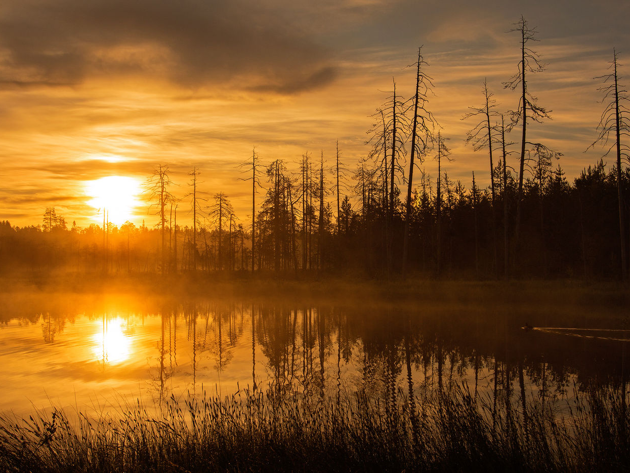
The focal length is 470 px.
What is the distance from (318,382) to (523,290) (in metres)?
21.3

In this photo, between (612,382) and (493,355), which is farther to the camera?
(493,355)

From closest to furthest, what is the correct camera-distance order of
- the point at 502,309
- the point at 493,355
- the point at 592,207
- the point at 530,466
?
the point at 530,466 → the point at 493,355 → the point at 502,309 → the point at 592,207

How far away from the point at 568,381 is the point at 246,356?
33.4 ft

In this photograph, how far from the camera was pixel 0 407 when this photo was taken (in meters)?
10.6

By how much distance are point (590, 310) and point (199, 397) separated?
22.2 m

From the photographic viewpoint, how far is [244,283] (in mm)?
47186

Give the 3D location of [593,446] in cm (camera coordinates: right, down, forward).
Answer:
(409, 308, 675)

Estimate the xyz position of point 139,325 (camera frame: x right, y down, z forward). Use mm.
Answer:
(-9738, 4935, 26252)

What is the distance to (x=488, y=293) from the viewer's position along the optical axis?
1160 inches

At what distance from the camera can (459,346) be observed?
17.2 metres

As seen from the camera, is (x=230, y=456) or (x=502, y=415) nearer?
(x=230, y=456)

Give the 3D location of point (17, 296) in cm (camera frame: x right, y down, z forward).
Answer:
(-2953, 597, 4738)

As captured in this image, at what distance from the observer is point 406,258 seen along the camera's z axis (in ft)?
110

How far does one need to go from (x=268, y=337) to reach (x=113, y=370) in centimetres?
710

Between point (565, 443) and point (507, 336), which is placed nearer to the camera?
point (565, 443)

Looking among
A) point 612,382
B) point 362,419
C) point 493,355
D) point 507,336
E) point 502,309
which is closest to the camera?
point 362,419

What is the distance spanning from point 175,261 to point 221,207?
10.7m

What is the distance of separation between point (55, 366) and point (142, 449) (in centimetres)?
1081

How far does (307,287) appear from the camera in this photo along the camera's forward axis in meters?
40.4

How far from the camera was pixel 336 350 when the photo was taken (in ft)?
57.3

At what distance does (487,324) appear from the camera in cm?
2177

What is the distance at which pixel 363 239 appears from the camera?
197 feet
